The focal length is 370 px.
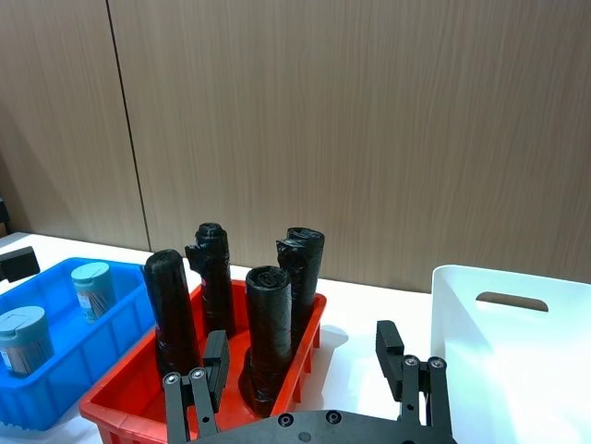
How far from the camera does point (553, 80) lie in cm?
45.1

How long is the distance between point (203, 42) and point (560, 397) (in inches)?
26.53

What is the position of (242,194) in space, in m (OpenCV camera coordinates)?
(-0.092, -0.050, 0.652)

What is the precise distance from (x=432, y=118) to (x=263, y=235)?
1.122 feet

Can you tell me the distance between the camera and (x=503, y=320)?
0.449m

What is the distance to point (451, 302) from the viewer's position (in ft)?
1.508

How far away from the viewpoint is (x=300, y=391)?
0.406m

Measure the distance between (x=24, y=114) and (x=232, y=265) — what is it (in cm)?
52.7

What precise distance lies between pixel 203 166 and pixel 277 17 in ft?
0.896

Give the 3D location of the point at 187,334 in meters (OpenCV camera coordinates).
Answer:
(-0.116, 0.122, 0.395)

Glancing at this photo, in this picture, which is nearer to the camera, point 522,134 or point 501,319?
point 501,319

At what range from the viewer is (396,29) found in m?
0.485

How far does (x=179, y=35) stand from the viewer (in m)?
0.583

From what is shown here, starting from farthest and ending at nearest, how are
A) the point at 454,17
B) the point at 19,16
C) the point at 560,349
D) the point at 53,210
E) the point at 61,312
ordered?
1. the point at 53,210
2. the point at 19,16
3. the point at 61,312
4. the point at 454,17
5. the point at 560,349

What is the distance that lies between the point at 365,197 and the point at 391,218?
5.4cm

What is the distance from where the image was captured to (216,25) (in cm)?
55.8

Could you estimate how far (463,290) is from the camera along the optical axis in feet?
1.484

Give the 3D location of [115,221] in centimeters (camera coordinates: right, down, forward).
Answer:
(-37.7, -0.2, 76.6)

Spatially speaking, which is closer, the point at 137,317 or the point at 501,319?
the point at 501,319

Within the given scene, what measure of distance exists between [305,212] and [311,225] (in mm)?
25

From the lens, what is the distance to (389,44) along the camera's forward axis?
19.48 inches

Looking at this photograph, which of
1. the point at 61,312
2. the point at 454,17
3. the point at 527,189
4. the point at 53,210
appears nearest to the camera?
the point at 454,17

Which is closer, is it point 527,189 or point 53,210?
point 527,189
